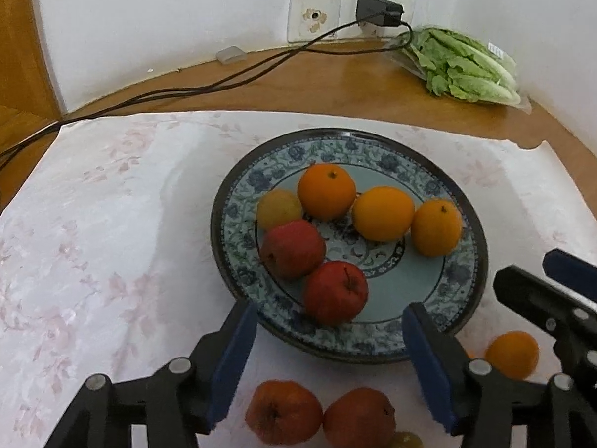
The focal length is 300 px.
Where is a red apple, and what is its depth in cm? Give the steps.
Position in the image: (335, 293)
Endpoints: (329, 326), (342, 261)
Span in the image = sqrt((342 - 329)**2 + (326 - 261)**2) = 66 px
Real span ~ 3.2 cm
Depth = focal length * real span / span in the image = 300 * 3.2 / 66 = 14.5 cm
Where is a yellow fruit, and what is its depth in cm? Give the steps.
Position in the image: (382, 213)
Endpoints: (352, 214), (413, 214)
Span in the image = 413 - 352 = 61 px
Real span ~ 3.7 cm
Depth = focal length * real span / span in the image = 300 * 3.7 / 61 = 18.2 cm
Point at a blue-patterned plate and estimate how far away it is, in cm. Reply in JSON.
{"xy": [448, 284], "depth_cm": 17.3}
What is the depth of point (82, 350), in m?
0.12
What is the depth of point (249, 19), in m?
0.33
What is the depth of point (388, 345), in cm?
14.0
